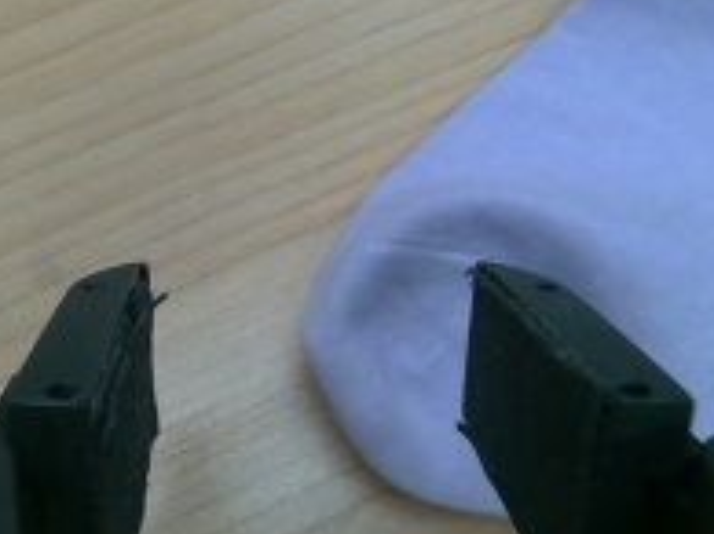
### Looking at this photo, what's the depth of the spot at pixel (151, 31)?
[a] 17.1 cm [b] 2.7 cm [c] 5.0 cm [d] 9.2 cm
a

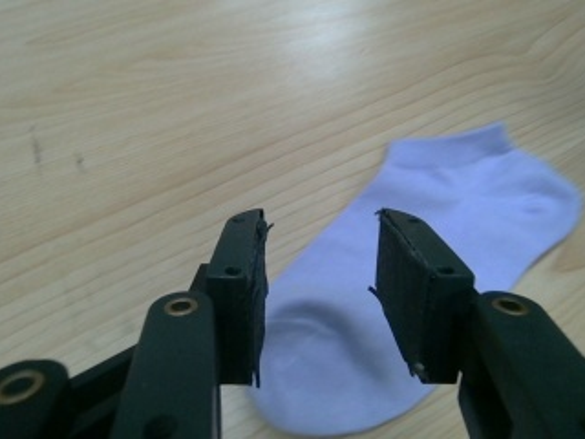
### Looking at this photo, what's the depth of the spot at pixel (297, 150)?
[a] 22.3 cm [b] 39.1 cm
a

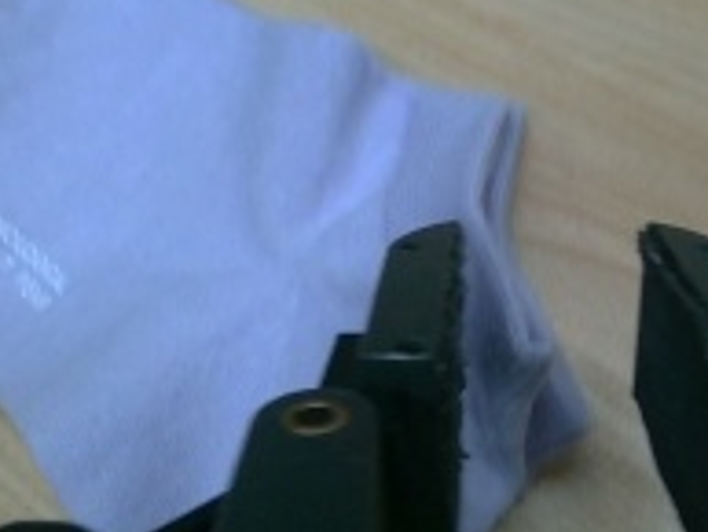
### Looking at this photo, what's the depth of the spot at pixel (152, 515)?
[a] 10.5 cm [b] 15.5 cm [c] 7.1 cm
a

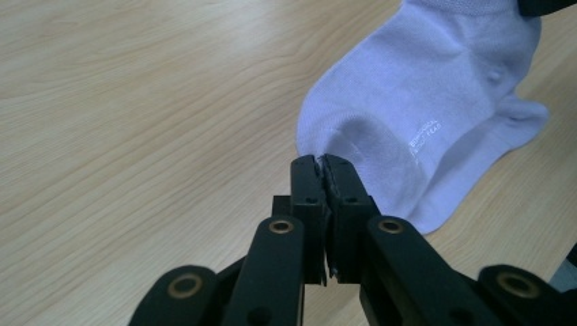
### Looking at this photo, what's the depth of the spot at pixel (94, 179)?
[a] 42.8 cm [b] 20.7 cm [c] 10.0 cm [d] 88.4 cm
b

